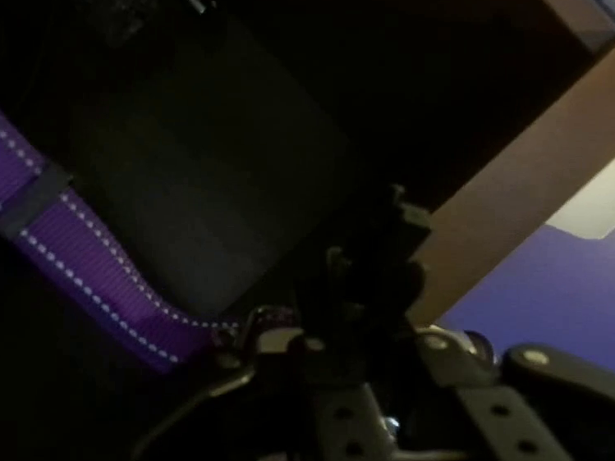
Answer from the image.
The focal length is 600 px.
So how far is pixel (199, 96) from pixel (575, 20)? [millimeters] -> About 381 mm.
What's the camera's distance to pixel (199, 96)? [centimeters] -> About 58.5 cm.
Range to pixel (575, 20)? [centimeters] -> About 27.6 cm.
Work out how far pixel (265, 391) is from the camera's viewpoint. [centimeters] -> About 11.9 cm.
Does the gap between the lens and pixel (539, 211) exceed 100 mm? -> Yes.
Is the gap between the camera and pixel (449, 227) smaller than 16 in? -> Yes.
